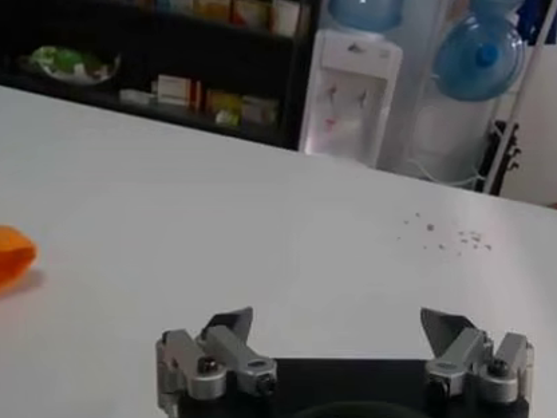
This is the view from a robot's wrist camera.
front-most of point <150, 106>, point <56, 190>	point <56, 190>
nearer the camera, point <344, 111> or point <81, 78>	point <344, 111>
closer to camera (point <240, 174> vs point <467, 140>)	point <240, 174>
